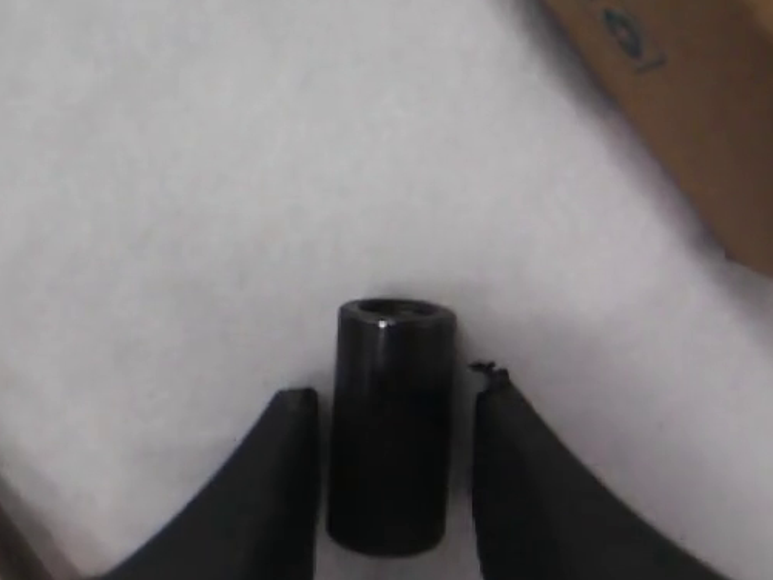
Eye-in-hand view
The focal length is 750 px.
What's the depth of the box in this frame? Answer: ~10.1 centimetres
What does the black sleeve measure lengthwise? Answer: ~3.7 centimetres
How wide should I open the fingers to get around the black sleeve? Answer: ~1.9 centimetres
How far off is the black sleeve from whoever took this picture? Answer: ~11.0 centimetres
